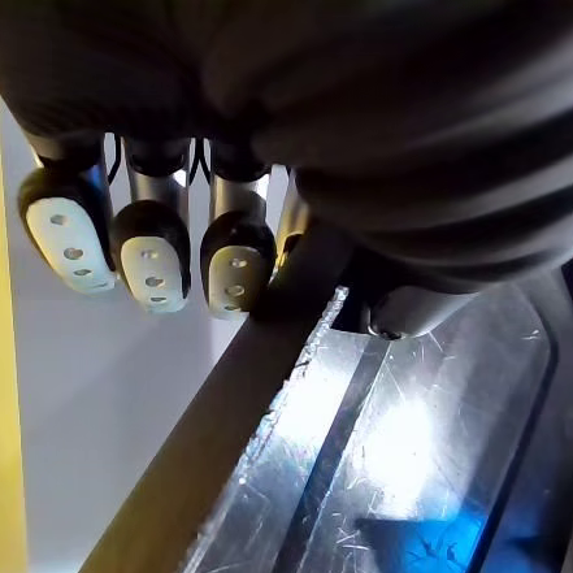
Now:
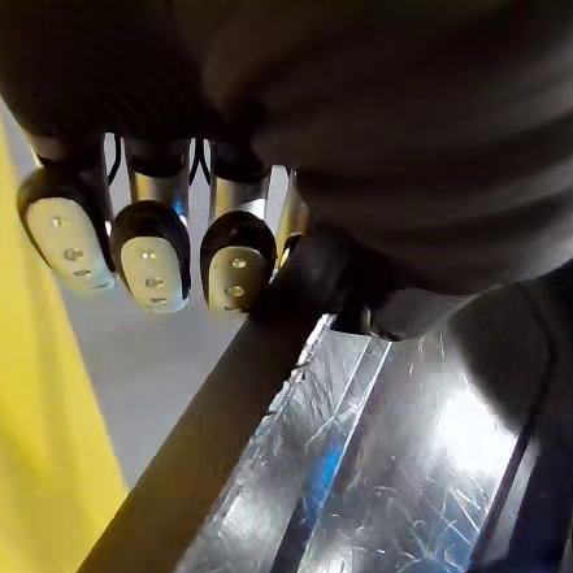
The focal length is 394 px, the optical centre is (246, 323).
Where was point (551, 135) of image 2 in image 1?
on the gripper
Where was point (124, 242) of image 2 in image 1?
on the gripper
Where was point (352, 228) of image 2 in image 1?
on the gripper
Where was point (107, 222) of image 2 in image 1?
on the gripper
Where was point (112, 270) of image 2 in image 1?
on the gripper
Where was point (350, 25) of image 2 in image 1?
on the gripper
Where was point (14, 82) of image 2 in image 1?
on the gripper
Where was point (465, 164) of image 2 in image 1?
on the gripper
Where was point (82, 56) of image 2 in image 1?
on the gripper
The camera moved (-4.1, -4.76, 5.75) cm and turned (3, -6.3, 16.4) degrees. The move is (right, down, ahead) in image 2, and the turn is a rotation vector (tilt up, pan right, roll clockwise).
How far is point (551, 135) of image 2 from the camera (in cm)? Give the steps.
Match in image 1: it moves with the camera, so can't triangulate
Depth by eye: about 5.1 cm
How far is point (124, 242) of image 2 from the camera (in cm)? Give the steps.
Match in image 1: it moves with the camera, so can't triangulate
Depth by eye: about 10.1 cm
